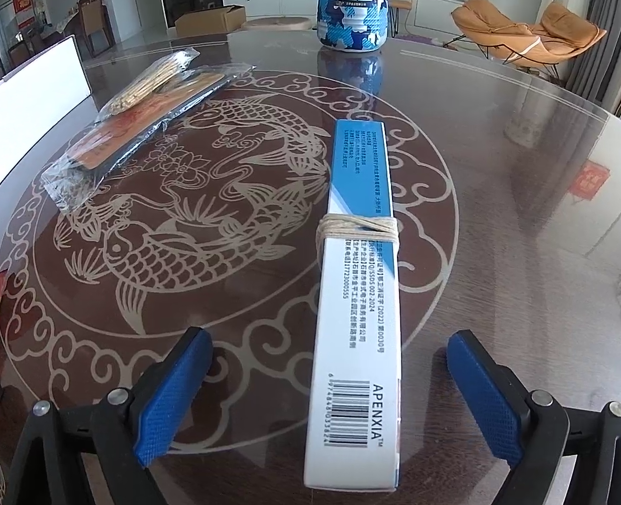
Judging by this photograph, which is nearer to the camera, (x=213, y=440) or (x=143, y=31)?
(x=213, y=440)

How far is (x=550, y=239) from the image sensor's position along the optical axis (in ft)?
0.473

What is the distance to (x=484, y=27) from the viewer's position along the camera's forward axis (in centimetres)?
116.0

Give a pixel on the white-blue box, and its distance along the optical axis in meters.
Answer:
[358,304], 0.083 meters

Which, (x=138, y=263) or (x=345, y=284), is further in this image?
(x=138, y=263)

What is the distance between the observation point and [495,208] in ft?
0.522

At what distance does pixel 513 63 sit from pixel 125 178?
6.084ft

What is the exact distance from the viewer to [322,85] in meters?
0.256

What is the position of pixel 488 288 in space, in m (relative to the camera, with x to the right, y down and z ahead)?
(0.085, 0.018, 0.129)

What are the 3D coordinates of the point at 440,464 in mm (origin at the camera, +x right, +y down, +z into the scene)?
(47, 79, 87)

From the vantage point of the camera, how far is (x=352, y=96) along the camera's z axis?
240 millimetres

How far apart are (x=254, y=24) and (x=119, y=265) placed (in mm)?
2784

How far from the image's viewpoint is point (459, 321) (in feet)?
0.398

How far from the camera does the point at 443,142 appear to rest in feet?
0.647

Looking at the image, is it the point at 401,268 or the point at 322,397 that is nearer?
the point at 322,397

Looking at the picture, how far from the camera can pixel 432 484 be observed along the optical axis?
0.083 metres

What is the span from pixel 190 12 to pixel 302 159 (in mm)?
3241

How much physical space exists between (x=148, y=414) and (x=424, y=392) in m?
0.096
